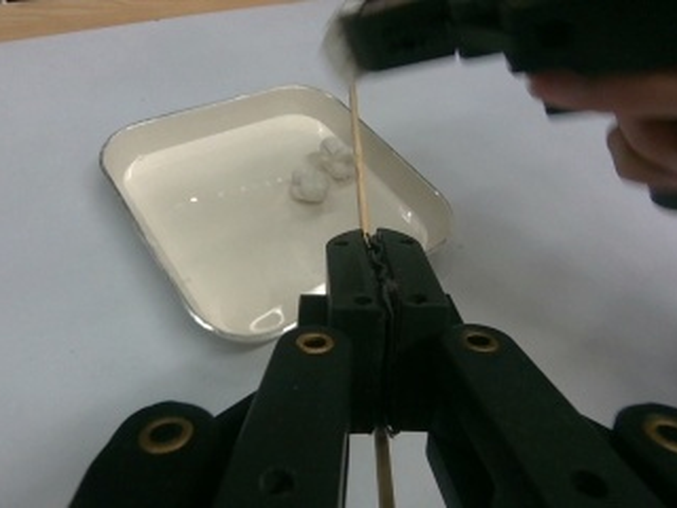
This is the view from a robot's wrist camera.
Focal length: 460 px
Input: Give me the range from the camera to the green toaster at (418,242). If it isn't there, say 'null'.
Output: null
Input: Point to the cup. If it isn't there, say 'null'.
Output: null
